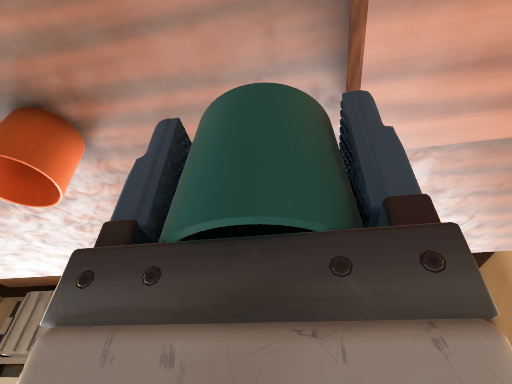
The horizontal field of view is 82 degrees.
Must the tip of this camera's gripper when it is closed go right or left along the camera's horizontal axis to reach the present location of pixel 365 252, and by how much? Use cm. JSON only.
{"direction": "right", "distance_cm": 1.9}

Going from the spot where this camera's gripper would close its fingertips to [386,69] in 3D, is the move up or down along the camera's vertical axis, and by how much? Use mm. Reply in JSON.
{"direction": "up", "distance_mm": 72}

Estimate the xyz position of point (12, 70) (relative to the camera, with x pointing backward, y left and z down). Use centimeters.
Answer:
(-32.3, 26.9, -13.4)

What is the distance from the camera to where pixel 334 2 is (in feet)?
0.86

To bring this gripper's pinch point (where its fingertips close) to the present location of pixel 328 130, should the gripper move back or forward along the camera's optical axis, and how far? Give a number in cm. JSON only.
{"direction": "back", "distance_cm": 2.7}

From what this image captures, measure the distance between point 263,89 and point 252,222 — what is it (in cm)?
5.6

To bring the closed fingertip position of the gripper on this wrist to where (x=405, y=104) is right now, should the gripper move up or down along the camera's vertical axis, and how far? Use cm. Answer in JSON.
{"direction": "up", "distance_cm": 5.2}

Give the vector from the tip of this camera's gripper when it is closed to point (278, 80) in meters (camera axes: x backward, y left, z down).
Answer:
(-0.194, -0.021, -0.100)

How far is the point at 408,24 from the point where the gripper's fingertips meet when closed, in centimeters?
15.4

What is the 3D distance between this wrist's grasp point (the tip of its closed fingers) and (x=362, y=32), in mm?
147

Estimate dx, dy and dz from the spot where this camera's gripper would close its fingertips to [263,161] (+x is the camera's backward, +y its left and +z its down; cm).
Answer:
(5.2, 0.2, 1.5)

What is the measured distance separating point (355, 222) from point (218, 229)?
6.4 cm

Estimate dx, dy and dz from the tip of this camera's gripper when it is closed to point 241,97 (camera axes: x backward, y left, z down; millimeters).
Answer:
(28, 9, -10)

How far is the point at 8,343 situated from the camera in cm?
267.0

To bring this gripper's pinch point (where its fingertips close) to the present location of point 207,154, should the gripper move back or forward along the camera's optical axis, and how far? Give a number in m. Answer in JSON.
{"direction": "back", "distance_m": 0.042}

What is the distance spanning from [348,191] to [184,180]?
49mm

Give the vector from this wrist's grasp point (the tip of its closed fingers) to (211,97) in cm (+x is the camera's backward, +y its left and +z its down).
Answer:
(-21.4, 5.6, -8.8)

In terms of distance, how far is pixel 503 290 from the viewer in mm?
1987

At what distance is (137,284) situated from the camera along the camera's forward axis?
68 millimetres

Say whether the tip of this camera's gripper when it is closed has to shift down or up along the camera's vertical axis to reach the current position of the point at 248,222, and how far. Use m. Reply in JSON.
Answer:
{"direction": "down", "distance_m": 0.030}
